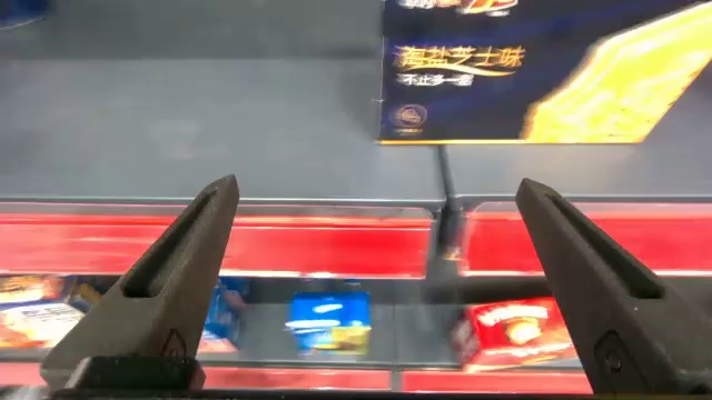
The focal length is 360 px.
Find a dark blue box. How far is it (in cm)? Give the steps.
Location: (523, 72)
Endpoints: (383, 71), (700, 71)
Size in the image = 700 - 383 = 317 px
Physical size ≈ 16.1 cm
Distance = focal length * physical size / size in the image = 360 * 16.1 / 317 = 18.3 cm
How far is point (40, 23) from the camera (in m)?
0.330
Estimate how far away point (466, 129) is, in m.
0.219
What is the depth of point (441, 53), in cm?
18.1
